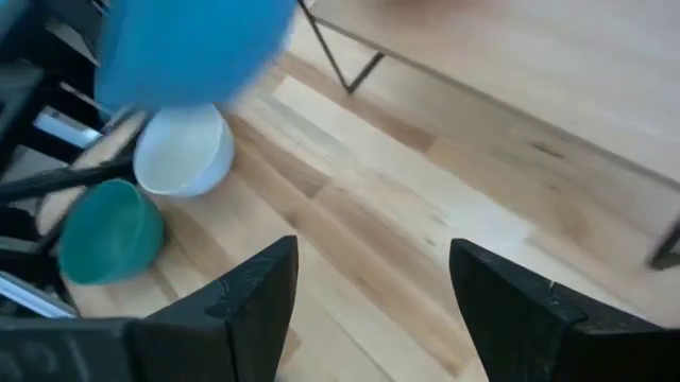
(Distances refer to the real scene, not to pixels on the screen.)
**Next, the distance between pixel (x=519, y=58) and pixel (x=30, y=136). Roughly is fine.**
96 cm

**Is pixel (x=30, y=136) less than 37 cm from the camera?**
no

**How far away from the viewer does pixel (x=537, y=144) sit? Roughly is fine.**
39 cm

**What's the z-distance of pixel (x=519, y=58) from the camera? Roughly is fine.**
27 cm

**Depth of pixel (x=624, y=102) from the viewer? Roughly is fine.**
24 cm

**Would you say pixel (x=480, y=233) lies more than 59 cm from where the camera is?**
no

